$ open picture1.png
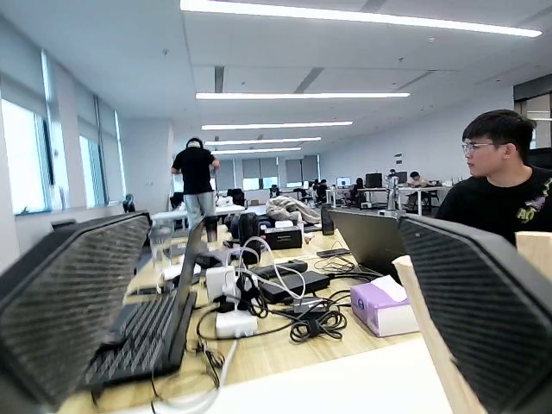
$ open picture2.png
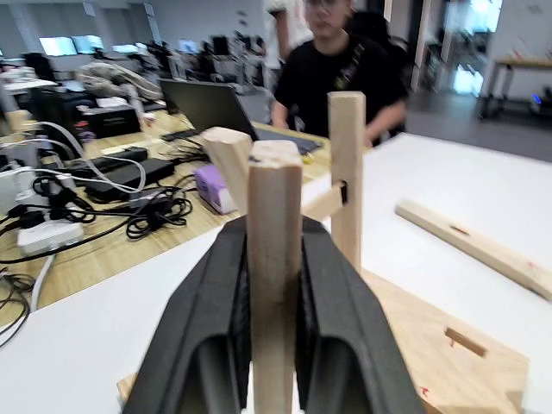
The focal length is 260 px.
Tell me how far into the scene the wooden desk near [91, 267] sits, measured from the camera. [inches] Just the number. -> 17
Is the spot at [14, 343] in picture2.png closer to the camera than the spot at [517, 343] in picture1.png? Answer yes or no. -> No
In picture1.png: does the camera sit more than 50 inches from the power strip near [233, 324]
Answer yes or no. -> No
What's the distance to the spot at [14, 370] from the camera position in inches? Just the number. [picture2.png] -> 11
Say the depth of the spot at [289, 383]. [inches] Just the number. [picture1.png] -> 16
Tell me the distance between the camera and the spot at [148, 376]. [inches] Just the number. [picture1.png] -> 18
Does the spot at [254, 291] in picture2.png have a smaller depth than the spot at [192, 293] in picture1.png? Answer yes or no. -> Yes
